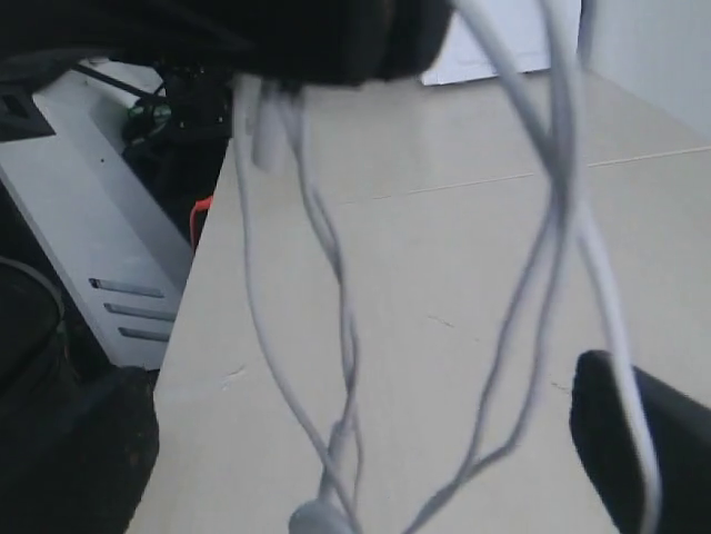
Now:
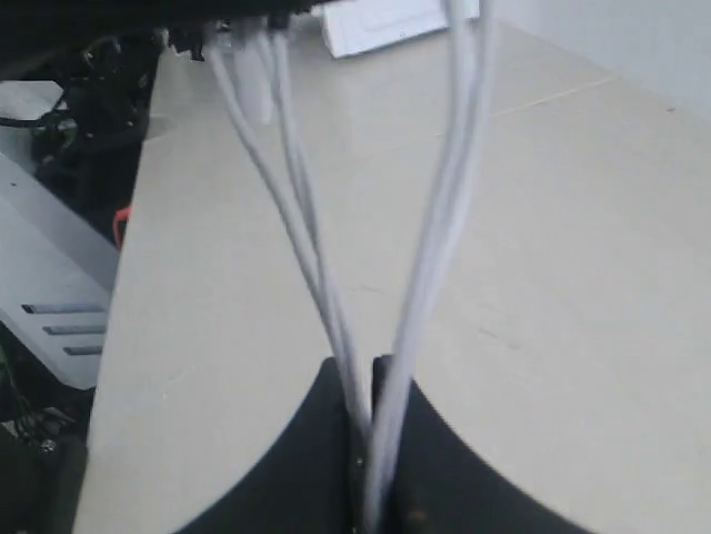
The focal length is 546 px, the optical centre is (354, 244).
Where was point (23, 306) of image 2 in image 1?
[91, 280]
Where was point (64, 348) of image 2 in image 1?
[119, 328]
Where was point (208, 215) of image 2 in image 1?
[285, 219]
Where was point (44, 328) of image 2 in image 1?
[105, 305]
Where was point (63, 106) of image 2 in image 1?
[162, 93]
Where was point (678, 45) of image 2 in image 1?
out of view
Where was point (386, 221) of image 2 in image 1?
[462, 252]
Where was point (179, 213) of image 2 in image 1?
[257, 213]
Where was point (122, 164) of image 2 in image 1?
[205, 159]
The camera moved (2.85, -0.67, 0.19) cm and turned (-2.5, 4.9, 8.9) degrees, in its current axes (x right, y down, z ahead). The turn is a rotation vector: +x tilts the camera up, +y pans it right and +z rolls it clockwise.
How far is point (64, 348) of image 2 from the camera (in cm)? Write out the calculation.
Match in image 1: (119, 328)
Lens distortion: small
With the camera's turn undone = (119, 328) rotated by (2.5, -4.9, -8.9) degrees = (78, 347)
Disparity in x = 78 − 64 = 14 px
Pixels from centre = 78 − 354 = -276 px
Depth = (focal length × move right − pixels from centre × move ahead) ÷ disparity = (546 × 2.85 − (-276) × 0.19) ÷ 14 = (1556.1 − (-52.44)) ÷ 14 = 1608.54 ÷ 14 = 114.9 cm
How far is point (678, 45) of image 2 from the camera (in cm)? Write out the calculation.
Match in image 1: out of view, so can't triangulate
Depth ≈ 60.8 cm
